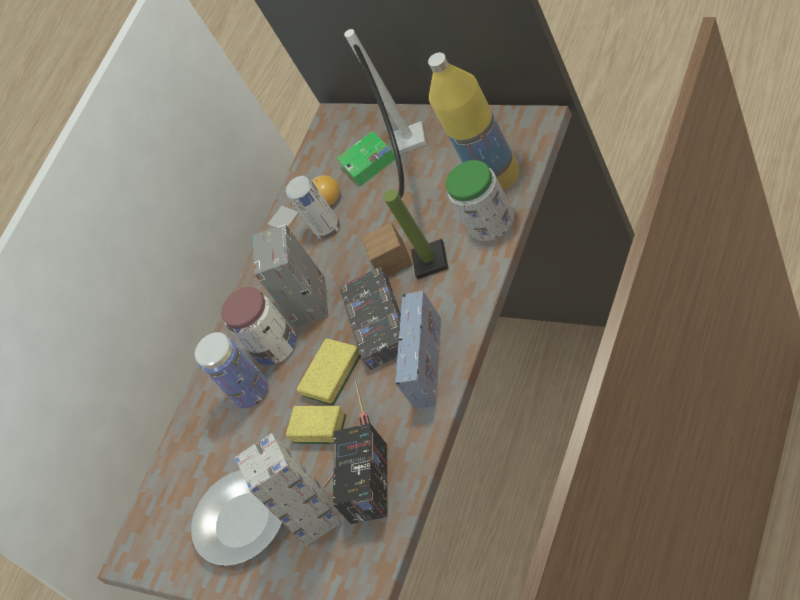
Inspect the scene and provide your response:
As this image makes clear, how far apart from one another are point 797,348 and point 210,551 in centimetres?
136.9

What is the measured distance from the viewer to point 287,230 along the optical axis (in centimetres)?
236.3

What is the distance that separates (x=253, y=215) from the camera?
288.8 cm

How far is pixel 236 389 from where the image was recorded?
2.33 metres

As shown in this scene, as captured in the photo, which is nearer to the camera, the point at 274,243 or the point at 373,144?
the point at 274,243

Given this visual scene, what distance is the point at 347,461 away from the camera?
2.14m

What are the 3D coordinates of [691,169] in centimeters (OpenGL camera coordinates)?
(46.6, 20.9, -214.8)

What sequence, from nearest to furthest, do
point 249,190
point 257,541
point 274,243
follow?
point 257,541, point 274,243, point 249,190

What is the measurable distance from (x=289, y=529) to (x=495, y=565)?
927mm

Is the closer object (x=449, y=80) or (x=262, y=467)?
(x=262, y=467)

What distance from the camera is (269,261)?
7.627 feet

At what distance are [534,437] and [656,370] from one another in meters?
1.03

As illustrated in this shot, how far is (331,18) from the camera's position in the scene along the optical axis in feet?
8.32

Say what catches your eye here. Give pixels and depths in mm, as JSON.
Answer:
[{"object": "box", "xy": [287, 489], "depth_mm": 2056}]

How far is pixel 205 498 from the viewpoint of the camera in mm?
2282

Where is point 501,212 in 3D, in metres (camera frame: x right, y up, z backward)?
(0.177, 0.153, -2.344)

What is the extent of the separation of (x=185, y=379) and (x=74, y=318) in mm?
355

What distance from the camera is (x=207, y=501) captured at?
89.75 inches
